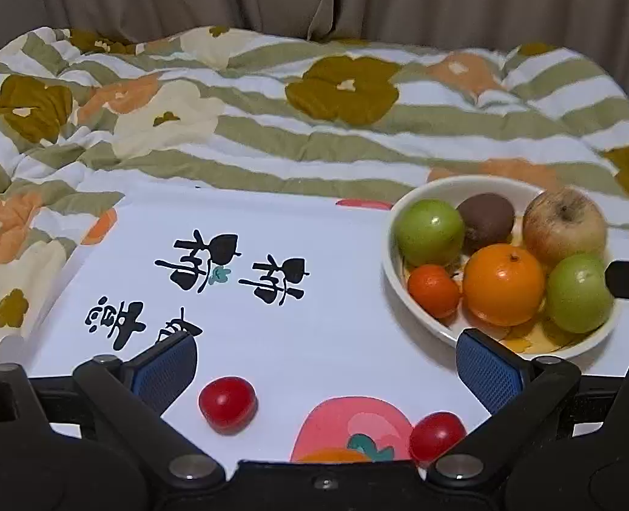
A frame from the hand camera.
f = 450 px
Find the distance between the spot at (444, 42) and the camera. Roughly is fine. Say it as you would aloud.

one hundred twenty-three centimetres

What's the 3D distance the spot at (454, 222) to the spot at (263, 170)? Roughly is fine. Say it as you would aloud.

fifty-three centimetres

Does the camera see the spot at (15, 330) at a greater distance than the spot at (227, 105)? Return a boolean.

false

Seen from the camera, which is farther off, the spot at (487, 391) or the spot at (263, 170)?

the spot at (263, 170)

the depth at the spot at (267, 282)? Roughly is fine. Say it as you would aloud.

thirty-five centimetres

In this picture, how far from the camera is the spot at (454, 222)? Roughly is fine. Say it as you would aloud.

thirty-two centimetres

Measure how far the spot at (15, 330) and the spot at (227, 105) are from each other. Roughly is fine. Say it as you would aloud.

sixty-two centimetres

